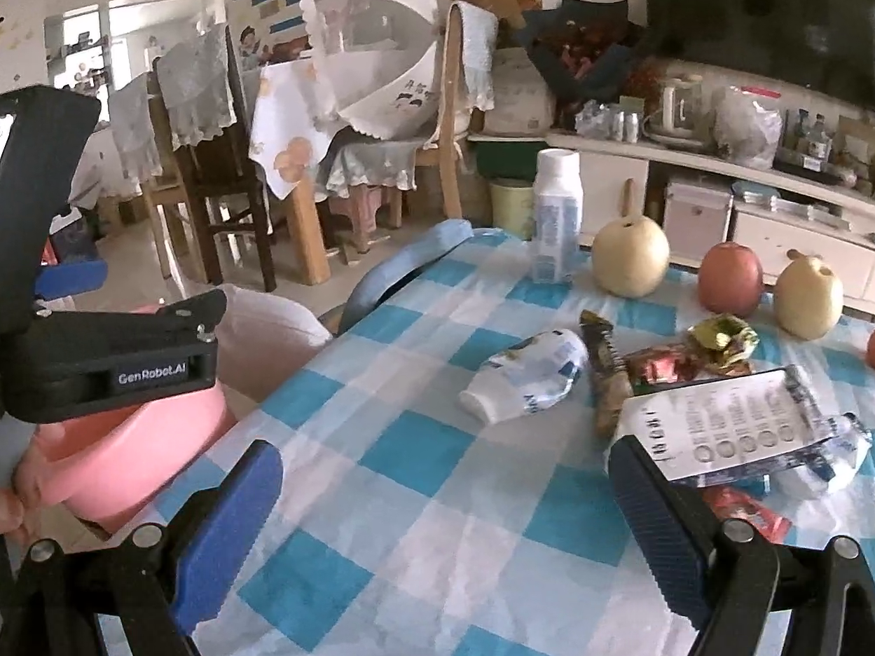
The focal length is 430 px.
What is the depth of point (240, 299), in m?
0.420
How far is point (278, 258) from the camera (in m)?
1.682
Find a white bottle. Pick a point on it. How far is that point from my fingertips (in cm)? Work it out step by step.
Where the fingertips would meet: pixel (452, 445), depth ≈ 12.9 cm
White bottle: pixel (560, 167), depth ≈ 37.2 cm
Ahead = object depth − fingertip depth = 37.2 − 12.9 = 24.3 cm
Right of the fingertips ≈ 10.2 cm
Down from the fingertips ≈ -18.4 cm
Distance = √(ahead² + right² + down²) = √(24.3² + 10.2² + (-18.4)²) = 32.1 cm
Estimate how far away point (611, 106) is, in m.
1.189
